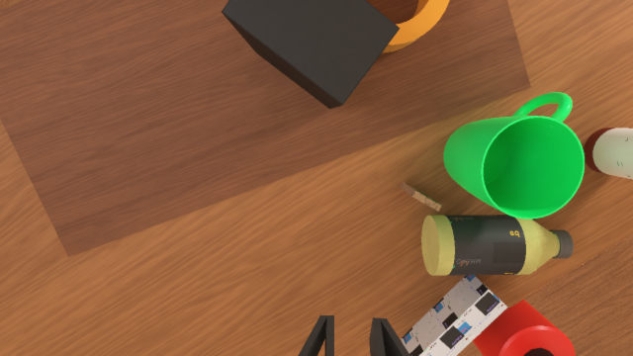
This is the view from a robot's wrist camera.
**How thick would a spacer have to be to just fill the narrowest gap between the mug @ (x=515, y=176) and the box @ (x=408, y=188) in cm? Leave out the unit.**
2.8

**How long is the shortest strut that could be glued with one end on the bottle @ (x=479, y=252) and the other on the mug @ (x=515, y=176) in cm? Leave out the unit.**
2.1

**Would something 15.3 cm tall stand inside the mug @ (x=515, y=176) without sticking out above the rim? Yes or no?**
no

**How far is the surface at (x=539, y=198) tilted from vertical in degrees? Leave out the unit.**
1

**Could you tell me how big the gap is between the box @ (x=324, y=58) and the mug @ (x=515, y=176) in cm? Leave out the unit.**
11.6

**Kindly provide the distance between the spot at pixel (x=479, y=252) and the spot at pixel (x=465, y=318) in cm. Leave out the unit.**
7.8

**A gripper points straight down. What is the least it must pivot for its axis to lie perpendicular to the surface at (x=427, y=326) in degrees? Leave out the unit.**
90

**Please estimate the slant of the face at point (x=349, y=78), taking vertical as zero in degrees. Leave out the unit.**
90

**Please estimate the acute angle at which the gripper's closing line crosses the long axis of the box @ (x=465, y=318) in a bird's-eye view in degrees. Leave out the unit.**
50

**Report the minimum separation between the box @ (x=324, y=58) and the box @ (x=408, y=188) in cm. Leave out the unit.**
11.3

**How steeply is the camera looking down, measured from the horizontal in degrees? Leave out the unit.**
81

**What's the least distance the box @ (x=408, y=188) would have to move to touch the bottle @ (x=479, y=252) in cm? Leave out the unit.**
1.1

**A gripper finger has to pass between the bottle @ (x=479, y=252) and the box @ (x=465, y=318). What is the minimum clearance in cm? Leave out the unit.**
1.1

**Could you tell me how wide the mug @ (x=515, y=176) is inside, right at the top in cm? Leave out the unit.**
8.2

